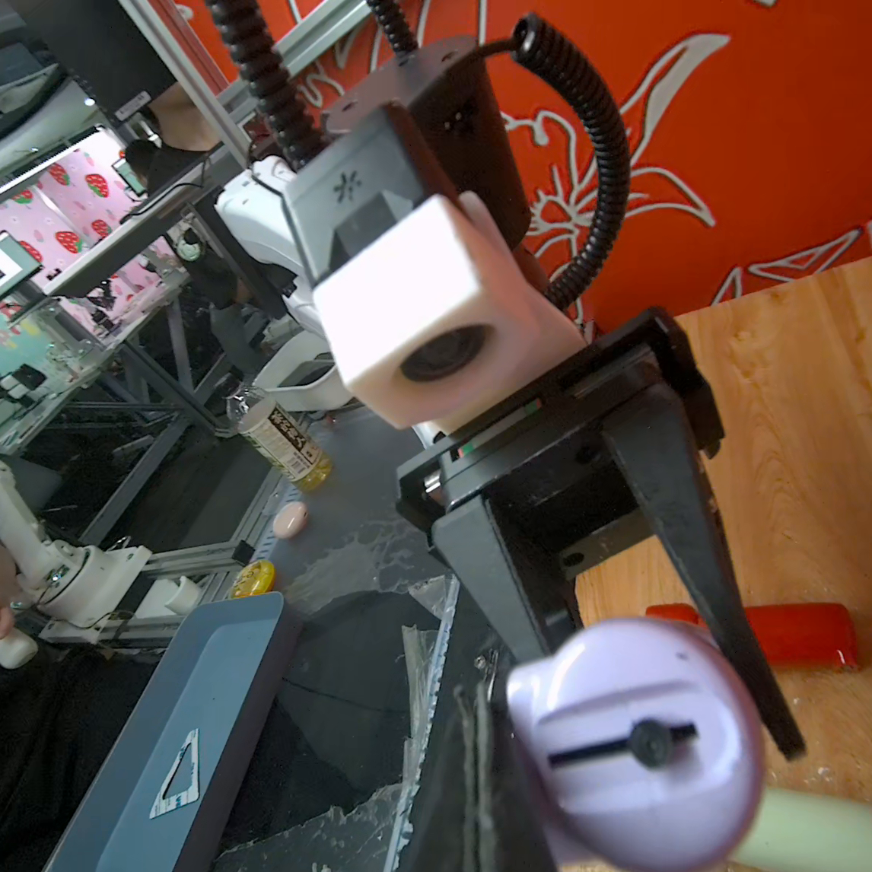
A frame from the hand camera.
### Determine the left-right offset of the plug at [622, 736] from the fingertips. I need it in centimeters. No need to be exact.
2 cm to the right.

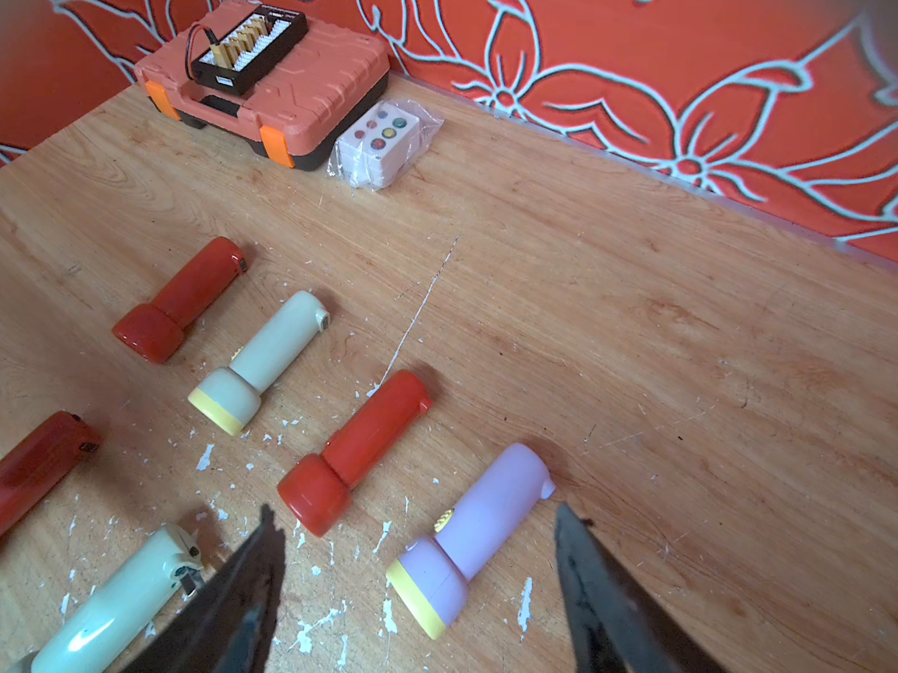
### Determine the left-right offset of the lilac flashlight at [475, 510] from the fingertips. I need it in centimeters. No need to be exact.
4 cm to the right.

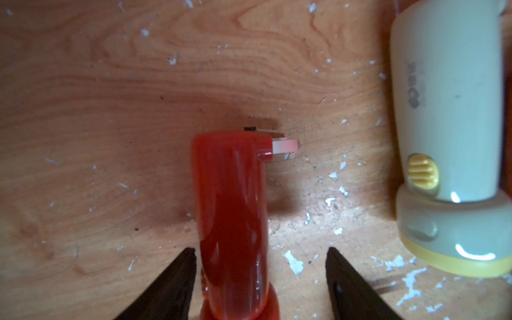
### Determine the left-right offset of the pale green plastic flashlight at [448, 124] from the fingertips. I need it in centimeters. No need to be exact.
9 cm to the right.

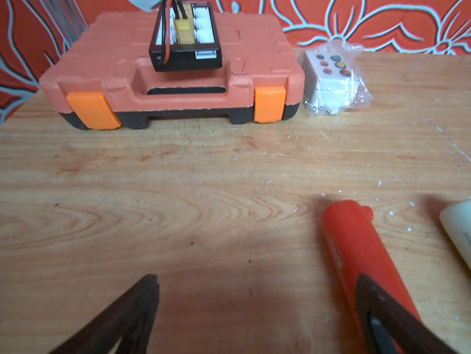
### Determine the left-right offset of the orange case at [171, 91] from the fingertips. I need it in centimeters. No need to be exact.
9 cm to the left.

